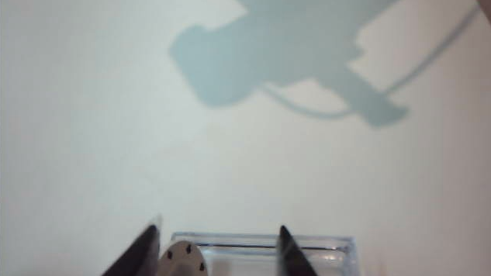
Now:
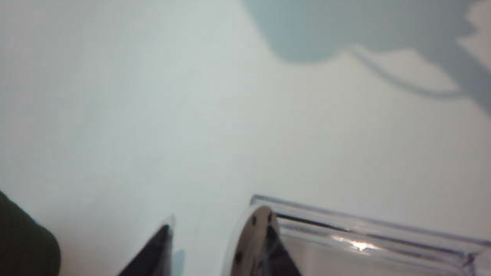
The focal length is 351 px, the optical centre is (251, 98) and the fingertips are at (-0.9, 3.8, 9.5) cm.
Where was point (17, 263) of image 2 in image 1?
out of view
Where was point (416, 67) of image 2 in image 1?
[316, 94]
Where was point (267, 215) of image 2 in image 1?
[184, 248]
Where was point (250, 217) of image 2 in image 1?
[165, 252]
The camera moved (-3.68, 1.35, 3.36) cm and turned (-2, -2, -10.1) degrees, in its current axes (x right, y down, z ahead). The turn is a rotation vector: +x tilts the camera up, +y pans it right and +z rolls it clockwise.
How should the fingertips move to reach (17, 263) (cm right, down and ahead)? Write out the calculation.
In image 1: out of view, so can't triangulate
Estimated depth: about 11.0 cm
Right of the camera = (x - centre x) * depth / focal length = (17 - 251) * 11.0 / 351 = -7.3 cm
Down from the camera = (y - centre y) * depth / focal length = (263 - 98) * 11.0 / 351 = 5.2 cm
Offset = (right, down, depth) - fingertips = (-7.3, 5.2, 11.0) - (-0.9, 3.8, 9.5) = (-6.4, 1.4, 1.5) cm
Between the fingers? no
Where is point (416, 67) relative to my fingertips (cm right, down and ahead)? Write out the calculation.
In image 1: (316, 94)
Lens distortion: small
With the camera's turn undone = (316, 94) rotated by (2, 2, 10.1) degrees = (330, 94)
Parallax in x = 330 - 416 = -86 px
Pixels from centre = 330 - 251 = 79 px
Depth = (focal length * move right - pixels from centre * move ahead) / parallax = (351 * (-3.68) - 79 * 3.36) / (-86) = (-1291.68 - 265.44) / (-86) = -1557.12 / (-86) = 18.1 cm
Right of the camera = (x - centre x) * depth / focal length = (416 - 251) * 18.1 / 351 = 8.5 cm
Down from the camera = (y - centre y) * depth / focal length = (67 - 98) * 18.1 / 351 = -1.6 cm
Offset = (right, down, depth) - fingertips = (8.5, -1.6, 18.1) - (-0.9, 3.8, 9.5) = (9.4, -5.4, 8.6) cm
Between the fingers? no
